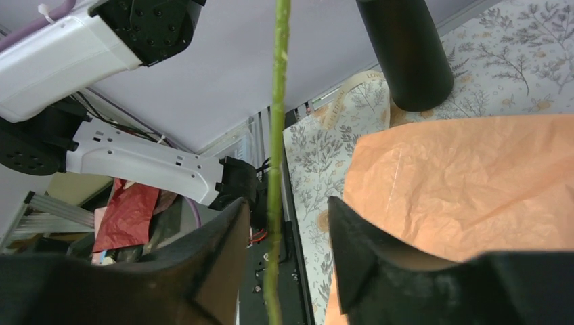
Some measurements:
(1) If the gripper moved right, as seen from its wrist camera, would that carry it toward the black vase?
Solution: yes
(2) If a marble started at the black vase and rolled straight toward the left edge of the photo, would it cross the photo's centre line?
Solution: yes
